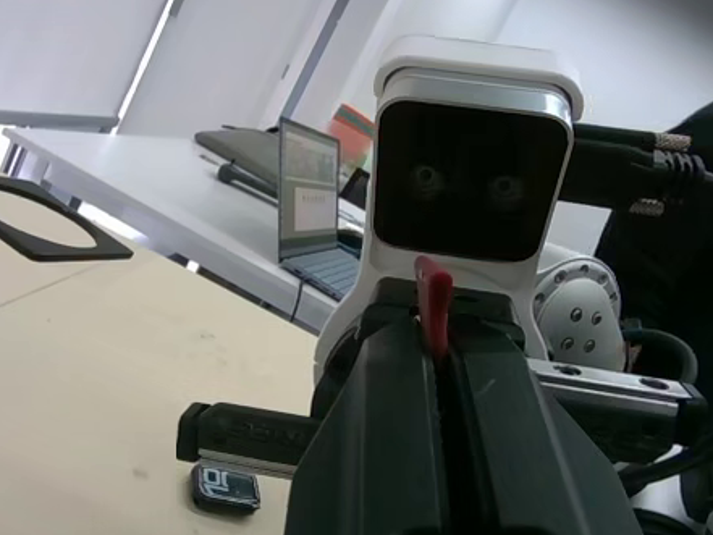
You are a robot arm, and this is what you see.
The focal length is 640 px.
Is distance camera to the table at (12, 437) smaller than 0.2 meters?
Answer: no
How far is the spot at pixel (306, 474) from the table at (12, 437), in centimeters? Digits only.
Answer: 31.9
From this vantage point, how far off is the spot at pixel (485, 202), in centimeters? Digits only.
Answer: 13.9
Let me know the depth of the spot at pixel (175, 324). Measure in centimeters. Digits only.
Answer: 56.3
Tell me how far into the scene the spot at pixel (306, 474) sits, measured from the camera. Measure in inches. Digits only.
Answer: 2.6
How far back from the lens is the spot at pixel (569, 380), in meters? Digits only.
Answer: 0.145
